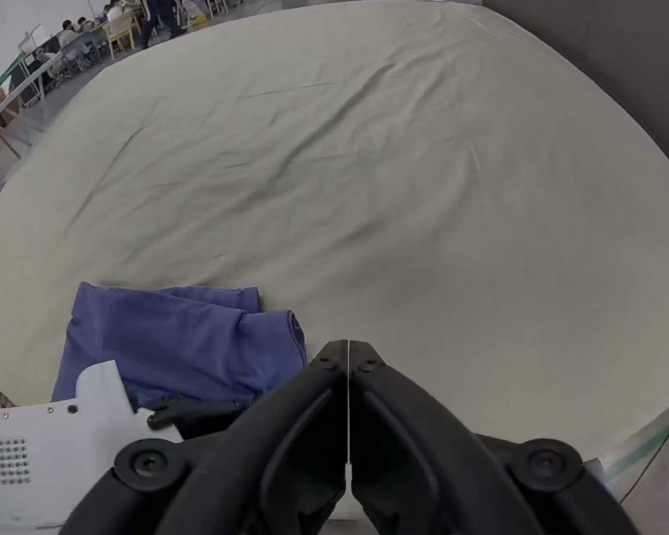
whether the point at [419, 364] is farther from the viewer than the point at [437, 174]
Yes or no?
no
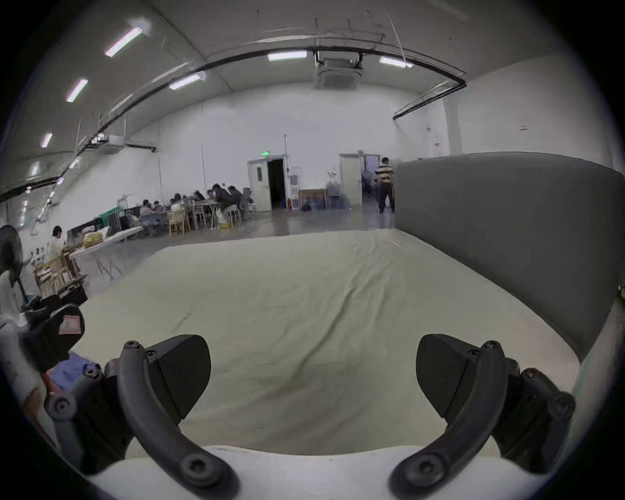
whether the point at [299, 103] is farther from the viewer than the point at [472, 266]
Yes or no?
yes
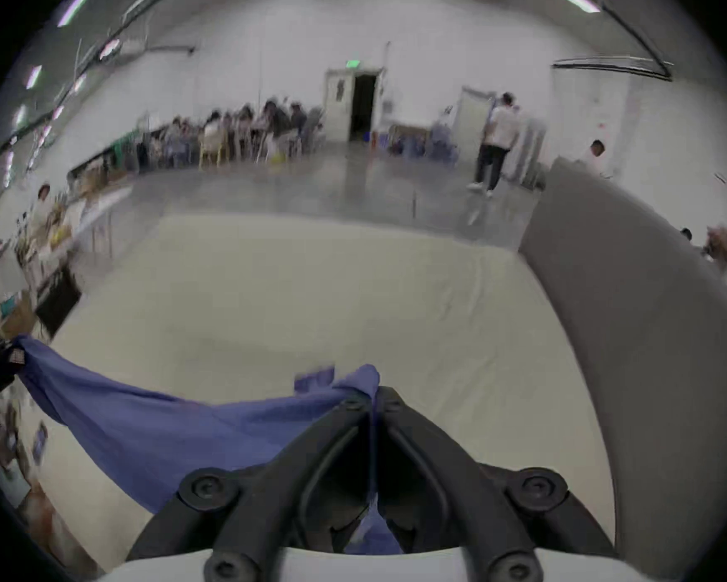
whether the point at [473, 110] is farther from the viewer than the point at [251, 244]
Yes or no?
yes
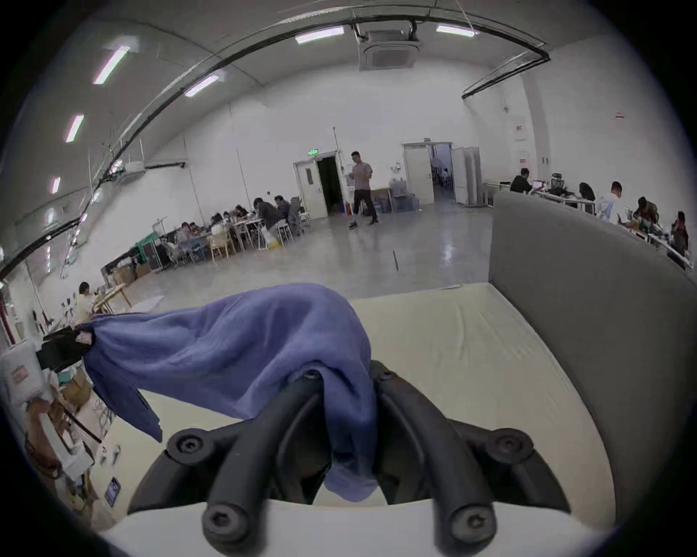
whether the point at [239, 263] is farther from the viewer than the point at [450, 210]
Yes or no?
no
